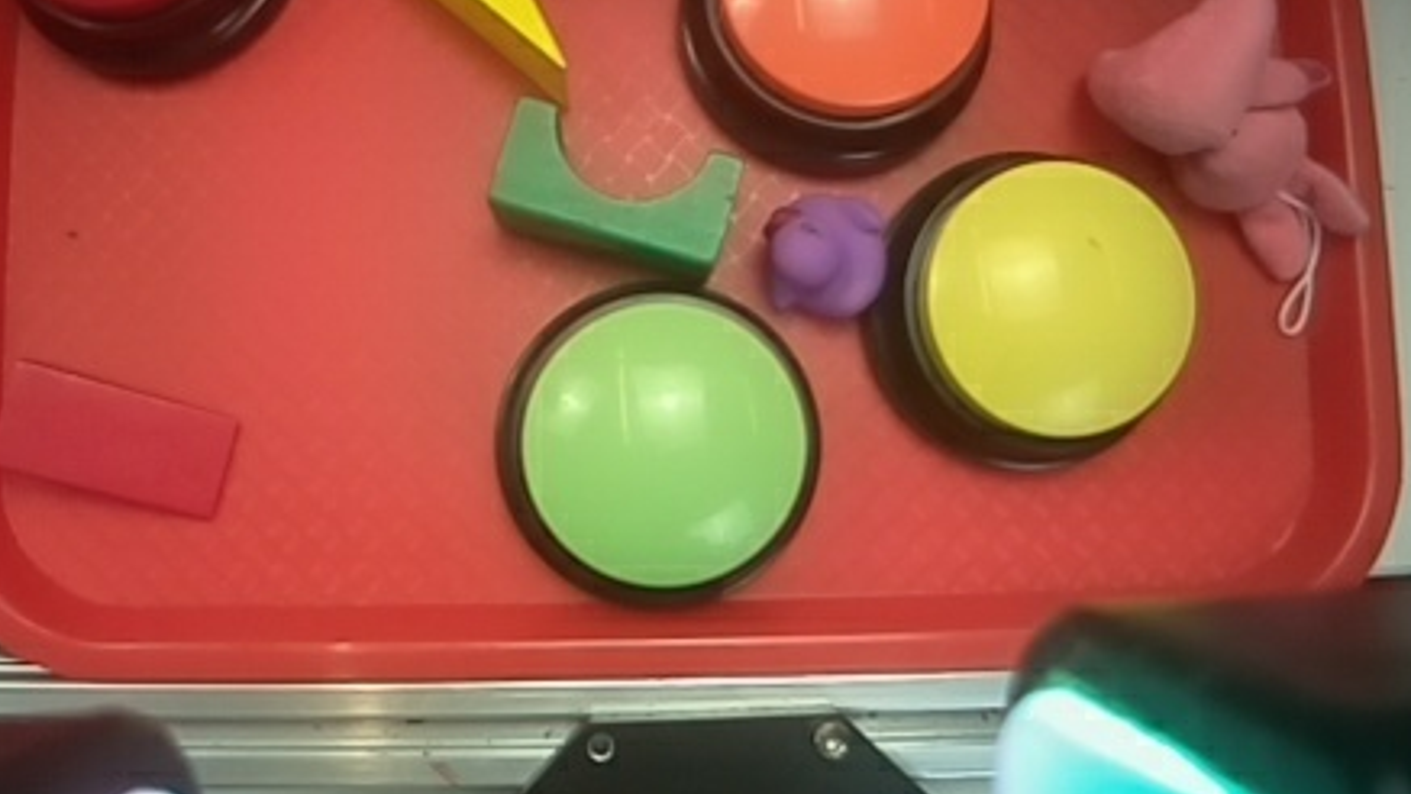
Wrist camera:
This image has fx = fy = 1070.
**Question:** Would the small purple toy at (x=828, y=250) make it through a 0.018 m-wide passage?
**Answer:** No.

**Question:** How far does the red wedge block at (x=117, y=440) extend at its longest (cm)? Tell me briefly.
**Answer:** The longest measurement of the red wedge block at (x=117, y=440) is around 6.2 cm.

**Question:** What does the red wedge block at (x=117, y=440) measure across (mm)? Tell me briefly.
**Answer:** Measured across, the red wedge block at (x=117, y=440) comes to 31 mm.

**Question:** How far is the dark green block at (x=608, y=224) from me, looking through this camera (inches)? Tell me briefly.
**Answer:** The dark green block at (x=608, y=224) has a depth from the camera of 10.5 in.

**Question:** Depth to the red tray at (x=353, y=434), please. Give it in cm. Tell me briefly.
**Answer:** The red tray at (x=353, y=434) sits 29.3 cm from the camera.

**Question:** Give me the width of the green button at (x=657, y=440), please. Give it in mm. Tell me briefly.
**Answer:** The breadth of the green button at (x=657, y=440) is about 80 mm.

